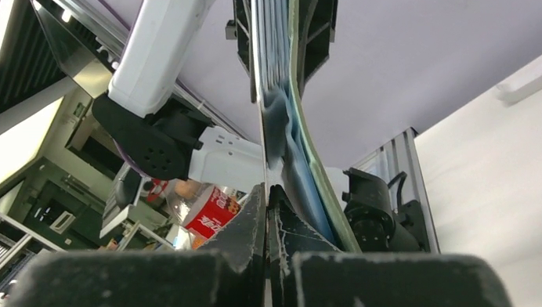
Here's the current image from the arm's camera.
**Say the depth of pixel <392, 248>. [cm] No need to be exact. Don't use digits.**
forty-two centimetres

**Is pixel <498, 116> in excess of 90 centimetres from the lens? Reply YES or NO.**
NO

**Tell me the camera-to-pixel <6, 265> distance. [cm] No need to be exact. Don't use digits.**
two hundred ninety-one centimetres

